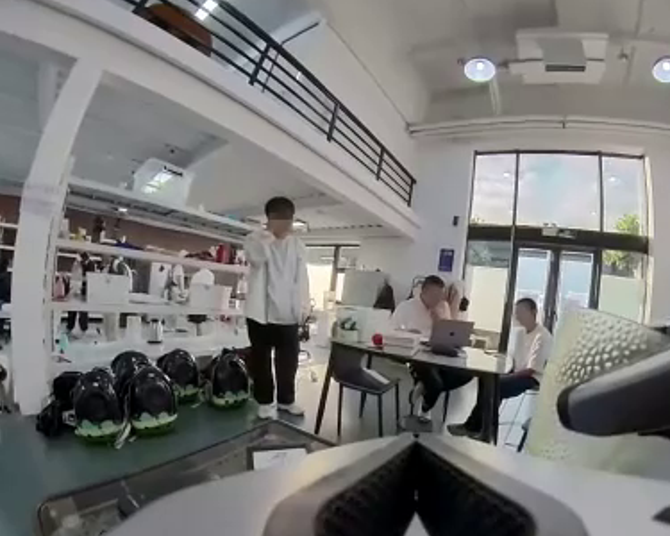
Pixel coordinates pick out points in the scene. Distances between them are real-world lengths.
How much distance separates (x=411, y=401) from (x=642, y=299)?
176.40 inches

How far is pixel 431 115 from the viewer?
5214 millimetres

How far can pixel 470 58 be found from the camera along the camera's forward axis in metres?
3.43

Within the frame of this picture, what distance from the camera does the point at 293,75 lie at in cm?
301.9

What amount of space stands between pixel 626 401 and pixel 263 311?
6.698 ft

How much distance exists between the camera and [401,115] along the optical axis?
4967mm

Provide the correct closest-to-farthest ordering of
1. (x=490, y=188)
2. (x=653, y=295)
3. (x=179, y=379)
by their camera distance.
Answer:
(x=179, y=379)
(x=653, y=295)
(x=490, y=188)

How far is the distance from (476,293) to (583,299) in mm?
1959

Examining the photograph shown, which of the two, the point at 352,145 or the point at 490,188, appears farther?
the point at 490,188

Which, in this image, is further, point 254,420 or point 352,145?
point 352,145

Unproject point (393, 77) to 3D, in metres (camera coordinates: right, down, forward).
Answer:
(0.887, -3.550, 4.476)

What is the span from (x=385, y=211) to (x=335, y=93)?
1.92 meters

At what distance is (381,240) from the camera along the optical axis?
563.3 centimetres

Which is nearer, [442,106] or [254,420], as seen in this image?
[254,420]

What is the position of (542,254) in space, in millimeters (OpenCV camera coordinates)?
(3603, -340, 3856)

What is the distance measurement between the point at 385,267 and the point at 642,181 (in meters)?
5.27

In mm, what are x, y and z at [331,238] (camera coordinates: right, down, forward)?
(-92, -687, 6418)

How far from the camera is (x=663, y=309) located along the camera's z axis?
211.3cm

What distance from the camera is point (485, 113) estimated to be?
4475 millimetres

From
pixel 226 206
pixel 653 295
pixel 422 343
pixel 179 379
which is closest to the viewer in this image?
pixel 422 343

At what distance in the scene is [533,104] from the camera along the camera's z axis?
12.507 ft

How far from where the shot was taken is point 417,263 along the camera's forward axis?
16.564 ft

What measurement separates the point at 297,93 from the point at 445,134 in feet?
10.91
